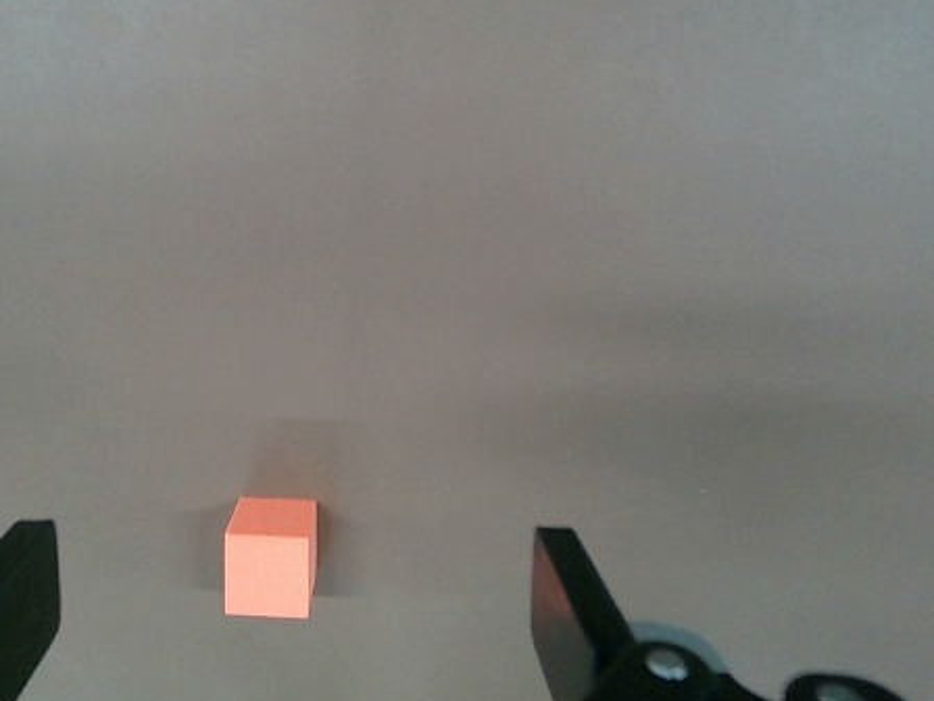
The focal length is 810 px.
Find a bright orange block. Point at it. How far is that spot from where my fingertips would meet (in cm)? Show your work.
Where the fingertips would meet: pixel (302, 541), depth ≈ 16.4 cm
Bright orange block: pixel (274, 530), depth ≈ 57.8 cm
Ahead = object depth - fingertip depth = 57.8 - 16.4 = 41.4 cm
Right of the fingertips ≈ -4.8 cm
Down from the fingertips ≈ 14.4 cm
Distance = √(ahead² + right² + down²) = √(41.4² + (-4.8)² + 14.4²) = 44.1 cm
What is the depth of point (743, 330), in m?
0.586
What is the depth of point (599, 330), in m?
0.590
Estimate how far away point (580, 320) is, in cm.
59.0
